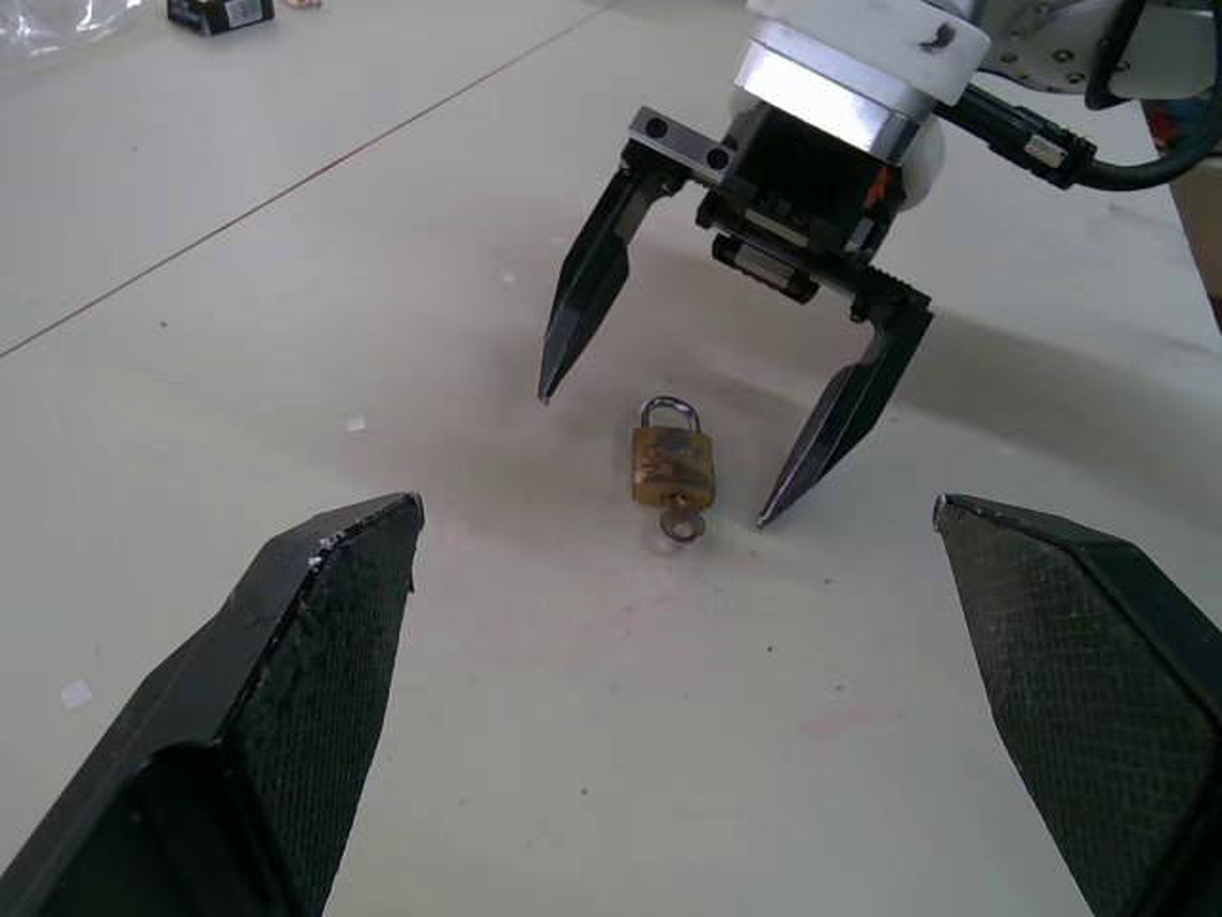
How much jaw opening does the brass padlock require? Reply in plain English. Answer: 22 mm or so.
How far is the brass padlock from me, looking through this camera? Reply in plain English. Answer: 216 mm.
